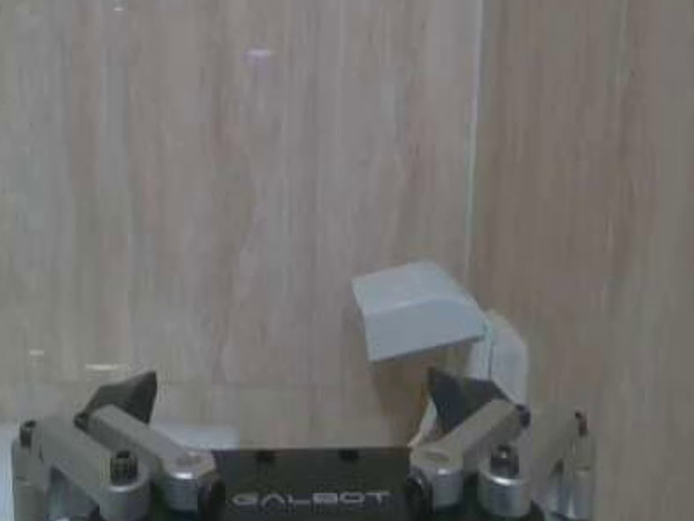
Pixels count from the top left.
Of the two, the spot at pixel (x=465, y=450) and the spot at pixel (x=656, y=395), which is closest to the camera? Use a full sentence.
In this photo, of the spot at pixel (x=465, y=450) and the spot at pixel (x=656, y=395), the one closer to the camera is the spot at pixel (x=465, y=450).
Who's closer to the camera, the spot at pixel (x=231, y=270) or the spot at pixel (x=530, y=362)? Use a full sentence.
Comparing the spot at pixel (x=231, y=270) and the spot at pixel (x=530, y=362), the smaller distance from the camera belongs to the spot at pixel (x=530, y=362).
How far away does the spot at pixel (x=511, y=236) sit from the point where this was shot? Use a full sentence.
From the lens, the spot at pixel (x=511, y=236) is about 56.5 centimeters away.
